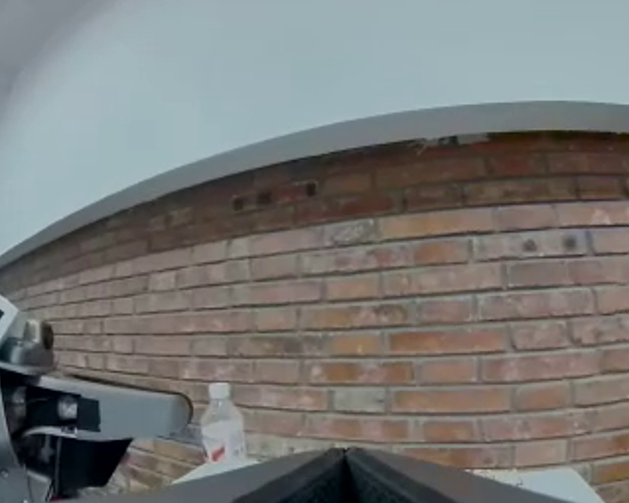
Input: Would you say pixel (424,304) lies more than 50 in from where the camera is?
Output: no
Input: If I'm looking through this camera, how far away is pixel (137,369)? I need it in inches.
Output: 30.9 in
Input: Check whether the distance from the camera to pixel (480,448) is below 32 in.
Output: yes
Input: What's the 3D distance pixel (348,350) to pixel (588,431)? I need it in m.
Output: 0.523 m
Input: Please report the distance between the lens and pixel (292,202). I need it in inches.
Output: 27.5 in
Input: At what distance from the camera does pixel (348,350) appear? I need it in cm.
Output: 57.8 cm
